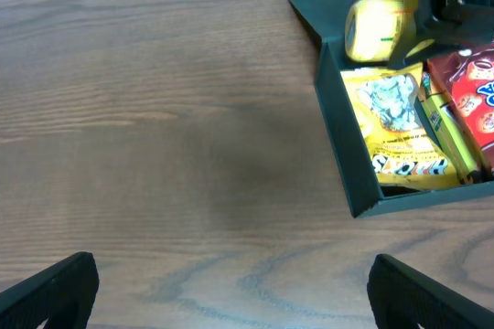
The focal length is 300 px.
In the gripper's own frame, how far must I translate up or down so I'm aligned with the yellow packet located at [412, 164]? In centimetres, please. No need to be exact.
down 6 centimetres

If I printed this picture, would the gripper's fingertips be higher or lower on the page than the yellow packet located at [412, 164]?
lower

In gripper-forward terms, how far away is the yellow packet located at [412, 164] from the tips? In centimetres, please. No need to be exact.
20 centimetres

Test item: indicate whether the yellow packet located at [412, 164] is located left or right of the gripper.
right

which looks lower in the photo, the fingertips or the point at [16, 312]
the point at [16, 312]

